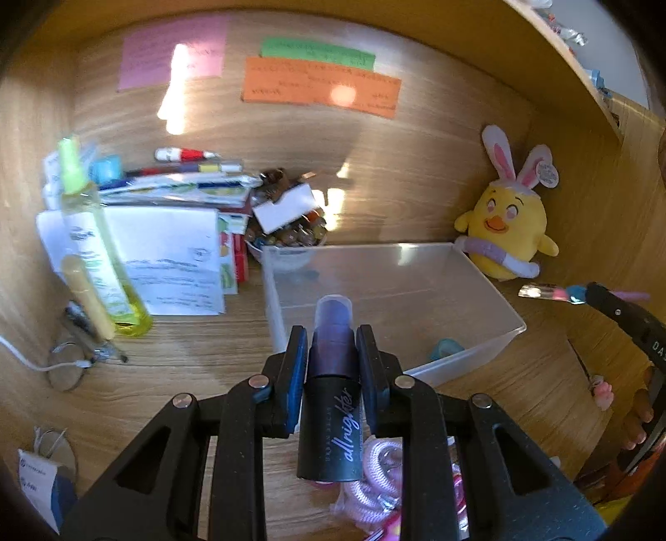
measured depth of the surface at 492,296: 0.27 m
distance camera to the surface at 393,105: 0.30 m
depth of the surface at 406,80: 0.28 m
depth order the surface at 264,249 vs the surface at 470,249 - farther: the surface at 470,249
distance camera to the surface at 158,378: 0.19 m
